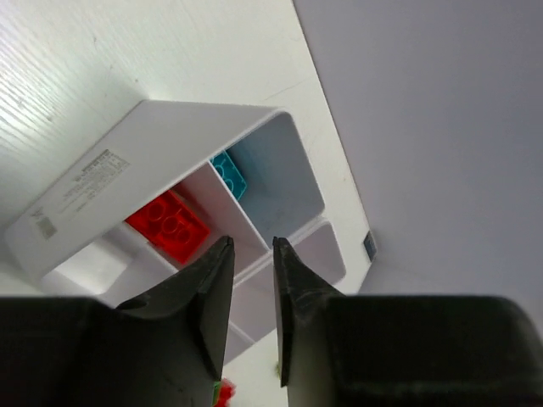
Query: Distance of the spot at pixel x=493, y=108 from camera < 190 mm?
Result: no
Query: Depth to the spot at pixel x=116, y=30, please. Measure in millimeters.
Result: 228 mm
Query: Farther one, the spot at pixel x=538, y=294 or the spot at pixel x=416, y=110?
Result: the spot at pixel x=538, y=294
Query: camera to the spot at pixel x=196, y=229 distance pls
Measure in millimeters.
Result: 243 mm
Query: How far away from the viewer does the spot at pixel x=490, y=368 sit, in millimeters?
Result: 29 mm
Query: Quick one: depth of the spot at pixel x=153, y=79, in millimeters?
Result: 258 mm
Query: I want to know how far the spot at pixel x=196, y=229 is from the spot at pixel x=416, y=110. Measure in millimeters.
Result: 302 mm
